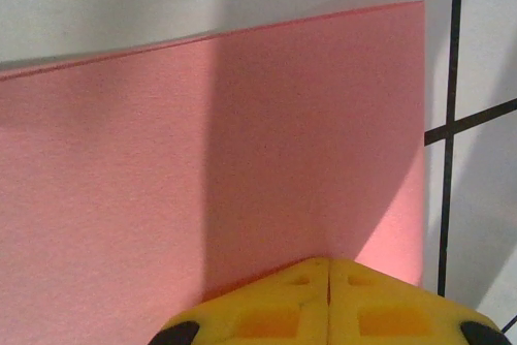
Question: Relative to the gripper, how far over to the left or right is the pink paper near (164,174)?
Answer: Left by 3 centimetres.

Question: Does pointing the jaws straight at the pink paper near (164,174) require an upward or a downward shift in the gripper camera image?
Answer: Up.

